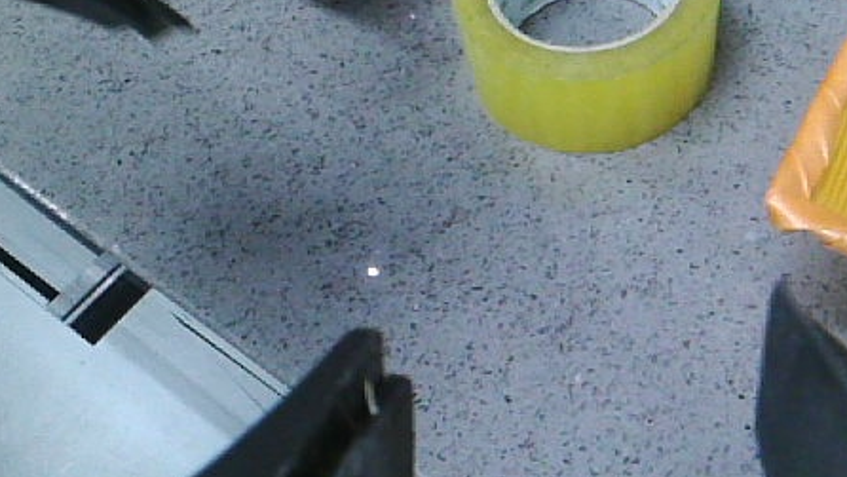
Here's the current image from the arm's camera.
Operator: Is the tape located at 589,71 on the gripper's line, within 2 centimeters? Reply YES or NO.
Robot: NO
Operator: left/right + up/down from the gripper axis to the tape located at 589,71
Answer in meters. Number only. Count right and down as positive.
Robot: (0.007, 0.032)
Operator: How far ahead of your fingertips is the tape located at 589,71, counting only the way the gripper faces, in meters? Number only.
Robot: 0.244
